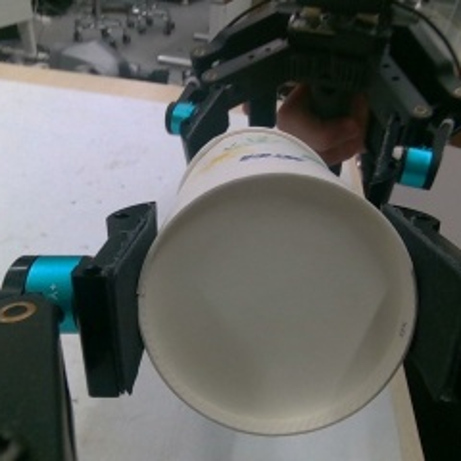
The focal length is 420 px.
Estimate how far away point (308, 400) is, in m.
0.083
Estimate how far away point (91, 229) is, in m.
0.295
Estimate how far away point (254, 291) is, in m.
0.079
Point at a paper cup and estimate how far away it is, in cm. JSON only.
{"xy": [277, 292], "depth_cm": 7.9}
